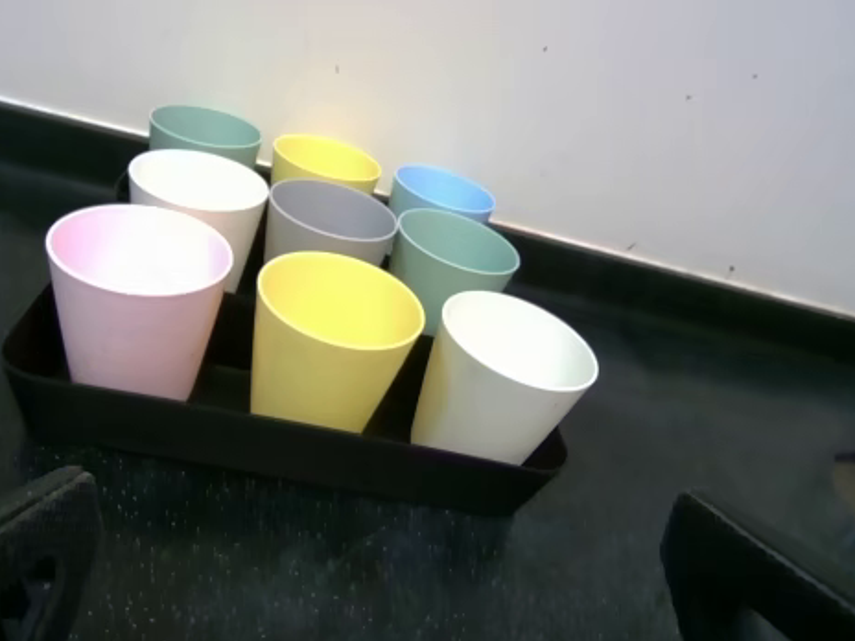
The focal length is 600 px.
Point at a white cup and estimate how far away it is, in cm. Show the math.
Pixel: (513, 389)
Opposite edges: (430, 361), (577, 398)
Span in pixels = sqrt((577 - 430)**2 + (398 - 361)**2) = 152 px
Real span ~ 7.2 cm
Depth = focal length * real span / span in pixels = 600 * 7.2 / 152 = 28.4 cm
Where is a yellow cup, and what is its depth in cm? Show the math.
Pixel: (339, 314)
Opposite edges: (318, 425), (349, 258)
Span in pixels = sqrt((349 - 318)**2 + (425 - 258)**2) = 170 px
Real span ~ 9.0 cm
Depth = focal length * real span / span in pixels = 600 * 9.0 / 170 = 31.8 cm
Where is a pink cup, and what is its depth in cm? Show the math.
Pixel: (139, 260)
Opposite edges: (116, 387), (147, 207)
Span in pixels = sqrt((147 - 116)**2 + (387 - 207)**2) = 183 px
Real span ~ 9.1 cm
Depth = focal length * real span / span in pixels = 600 * 9.1 / 183 = 29.8 cm
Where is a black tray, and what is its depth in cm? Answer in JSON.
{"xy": [205, 431], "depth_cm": 28.5}
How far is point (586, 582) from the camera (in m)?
0.314
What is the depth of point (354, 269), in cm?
31.9
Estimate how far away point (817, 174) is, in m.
0.597
